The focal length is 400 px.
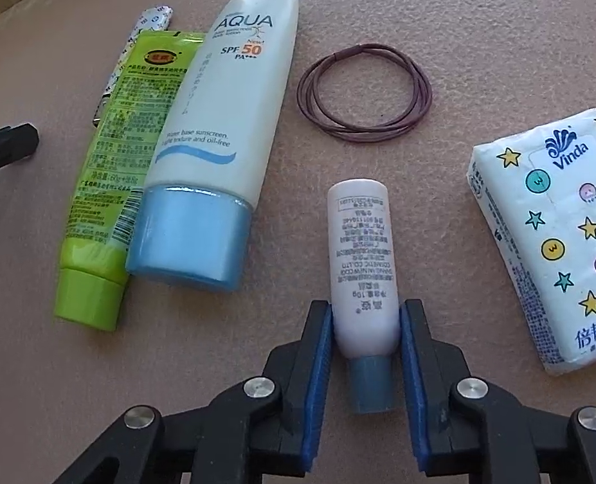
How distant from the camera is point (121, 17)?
0.737 feet

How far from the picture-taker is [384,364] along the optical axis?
108 mm

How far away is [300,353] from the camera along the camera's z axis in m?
0.097

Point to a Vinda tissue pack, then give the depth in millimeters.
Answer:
(582, 240), 91 millimeters

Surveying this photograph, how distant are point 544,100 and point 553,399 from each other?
118 mm

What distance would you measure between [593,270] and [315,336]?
80mm

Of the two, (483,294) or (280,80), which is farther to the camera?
(280,80)

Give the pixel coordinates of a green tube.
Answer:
(125, 163)

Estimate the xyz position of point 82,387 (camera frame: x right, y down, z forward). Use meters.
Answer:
(-0.098, 0.065, 0.150)

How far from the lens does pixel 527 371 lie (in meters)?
0.110

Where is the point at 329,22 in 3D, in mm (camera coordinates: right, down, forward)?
(12, -107, 173)

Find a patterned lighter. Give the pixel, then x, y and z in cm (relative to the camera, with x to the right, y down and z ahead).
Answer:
[151,18], at (-9.2, -12.7, 19.6)

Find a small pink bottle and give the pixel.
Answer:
(363, 253)

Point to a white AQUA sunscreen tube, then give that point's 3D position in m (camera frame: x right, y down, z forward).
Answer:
(222,125), at (-0.028, -0.040, 0.134)

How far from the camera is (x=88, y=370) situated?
15.2 centimetres

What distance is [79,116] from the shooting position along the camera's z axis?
201 millimetres

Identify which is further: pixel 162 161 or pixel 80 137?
pixel 80 137

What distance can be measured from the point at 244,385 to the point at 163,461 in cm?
2.6

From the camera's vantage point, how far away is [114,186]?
15.8 cm

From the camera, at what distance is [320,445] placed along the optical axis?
4.77 inches

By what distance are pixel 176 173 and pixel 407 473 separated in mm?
126
